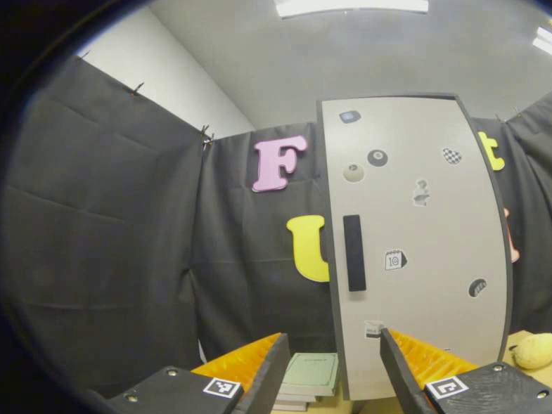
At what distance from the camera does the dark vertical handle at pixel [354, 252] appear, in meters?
Roughly 0.383 meters
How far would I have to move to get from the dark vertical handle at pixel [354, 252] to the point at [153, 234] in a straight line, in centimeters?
Roughly 93.5 centimeters
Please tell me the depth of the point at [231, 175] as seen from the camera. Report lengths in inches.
Roughly 49.8 inches
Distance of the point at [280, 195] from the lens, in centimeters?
Roughly 113.4 centimeters
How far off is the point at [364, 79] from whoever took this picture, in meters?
Roughly 1.944 meters
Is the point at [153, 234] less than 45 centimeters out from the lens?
No
